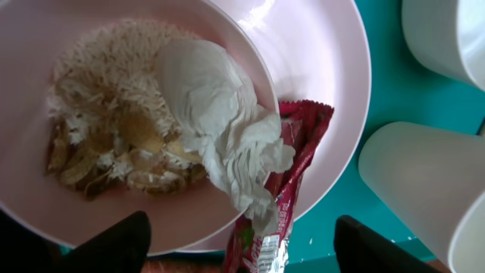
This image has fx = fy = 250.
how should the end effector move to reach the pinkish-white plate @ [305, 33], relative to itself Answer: 0.038 meters right, 0.063 meters up, 0.086 meters forward
